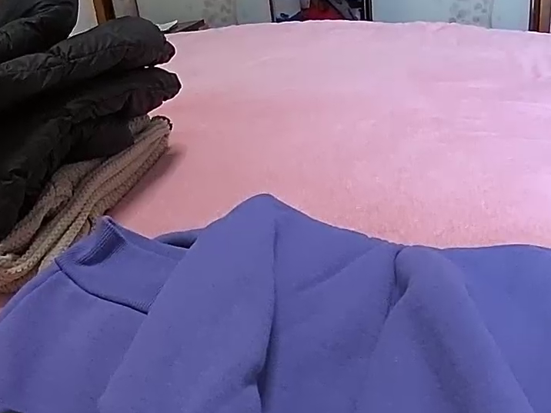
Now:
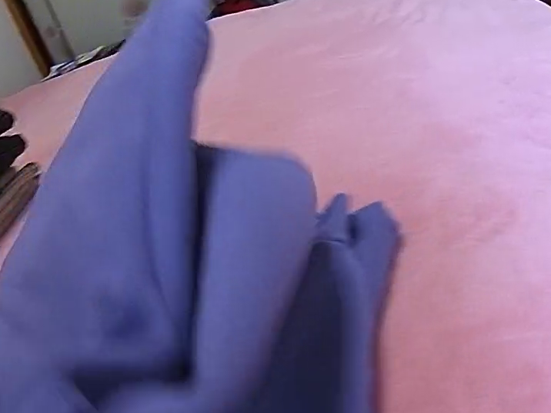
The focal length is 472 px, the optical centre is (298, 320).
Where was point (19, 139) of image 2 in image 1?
[175, 80]
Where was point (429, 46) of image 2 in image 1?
out of view
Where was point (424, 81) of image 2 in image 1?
out of view
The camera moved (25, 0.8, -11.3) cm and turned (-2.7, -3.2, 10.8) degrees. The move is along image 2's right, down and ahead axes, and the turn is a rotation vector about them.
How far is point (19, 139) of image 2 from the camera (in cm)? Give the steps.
Same point in image 1: (175, 80)
Lens distortion: too large to triangulate
Depth by eye ≈ 56.9 cm
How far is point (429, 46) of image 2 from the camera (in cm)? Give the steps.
Same point in image 1: out of view, so can't triangulate
Depth by eye ≈ 58.6 cm
